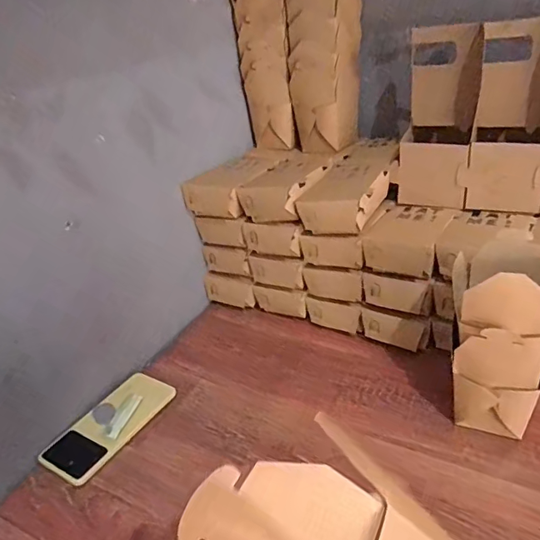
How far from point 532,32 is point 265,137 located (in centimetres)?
41.3

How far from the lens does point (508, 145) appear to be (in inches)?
23.83

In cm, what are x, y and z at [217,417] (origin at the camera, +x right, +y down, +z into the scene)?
(-6.6, 18.3, 60.4)

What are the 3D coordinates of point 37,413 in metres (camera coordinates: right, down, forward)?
(-0.290, 0.179, 0.603)

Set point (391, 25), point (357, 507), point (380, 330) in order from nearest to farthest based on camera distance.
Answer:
point (357, 507) < point (380, 330) < point (391, 25)

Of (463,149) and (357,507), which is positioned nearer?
(357,507)

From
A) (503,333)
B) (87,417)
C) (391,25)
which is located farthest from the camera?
(391,25)

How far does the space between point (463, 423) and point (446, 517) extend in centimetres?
10.5

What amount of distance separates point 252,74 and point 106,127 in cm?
27.5

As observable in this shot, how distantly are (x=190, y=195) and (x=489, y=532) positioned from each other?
53.8 centimetres

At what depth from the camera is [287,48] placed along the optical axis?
0.759 metres

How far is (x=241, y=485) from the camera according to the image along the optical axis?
0.659 feet

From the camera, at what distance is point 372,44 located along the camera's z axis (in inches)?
30.85

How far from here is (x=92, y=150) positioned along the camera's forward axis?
2.049ft

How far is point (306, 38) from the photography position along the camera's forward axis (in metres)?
0.723

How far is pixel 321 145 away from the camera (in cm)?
80.2

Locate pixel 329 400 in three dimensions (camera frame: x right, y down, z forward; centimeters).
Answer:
(7.5, 16.4, 61.1)

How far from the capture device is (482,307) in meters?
0.465

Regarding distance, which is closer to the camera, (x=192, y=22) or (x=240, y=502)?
(x=240, y=502)

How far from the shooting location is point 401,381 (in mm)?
614

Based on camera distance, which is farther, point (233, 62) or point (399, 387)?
point (233, 62)

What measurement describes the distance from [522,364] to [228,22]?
0.639m

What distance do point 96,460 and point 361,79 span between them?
2.258ft
